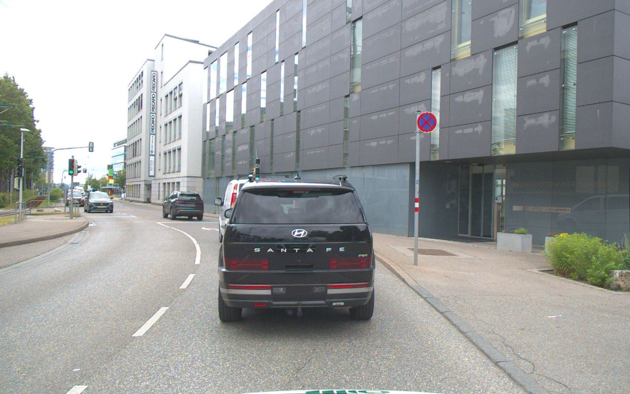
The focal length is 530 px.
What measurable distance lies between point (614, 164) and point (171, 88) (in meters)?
55.2

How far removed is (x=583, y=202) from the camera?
56.5 ft

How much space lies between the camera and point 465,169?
21.8m

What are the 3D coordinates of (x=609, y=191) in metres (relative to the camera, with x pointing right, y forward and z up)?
(9.01, 16.51, 0.05)

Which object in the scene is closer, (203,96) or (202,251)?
(202,251)

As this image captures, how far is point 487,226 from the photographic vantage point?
22313 mm

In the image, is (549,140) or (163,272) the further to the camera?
(549,140)

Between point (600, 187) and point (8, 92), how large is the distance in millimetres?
54050

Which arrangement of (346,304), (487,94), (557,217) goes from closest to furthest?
(346,304) < (487,94) < (557,217)

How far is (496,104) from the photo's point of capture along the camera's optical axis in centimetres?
1659

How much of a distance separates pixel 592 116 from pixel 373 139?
1030 cm

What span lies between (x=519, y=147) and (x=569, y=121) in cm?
167

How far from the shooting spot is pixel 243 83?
3898 cm

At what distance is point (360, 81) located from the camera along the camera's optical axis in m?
24.1

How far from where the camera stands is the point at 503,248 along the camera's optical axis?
16.3 meters

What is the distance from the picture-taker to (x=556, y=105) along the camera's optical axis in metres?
14.4

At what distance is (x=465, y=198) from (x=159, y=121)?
56200mm

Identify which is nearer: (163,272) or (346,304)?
(346,304)

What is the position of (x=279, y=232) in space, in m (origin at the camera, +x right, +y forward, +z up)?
(-0.43, 5.68, -0.40)

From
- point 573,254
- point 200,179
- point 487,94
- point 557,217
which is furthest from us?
point 200,179

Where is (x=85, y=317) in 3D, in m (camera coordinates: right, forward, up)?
(-3.03, 6.84, -1.52)

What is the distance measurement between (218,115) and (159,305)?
1541 inches

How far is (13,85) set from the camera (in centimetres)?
5607
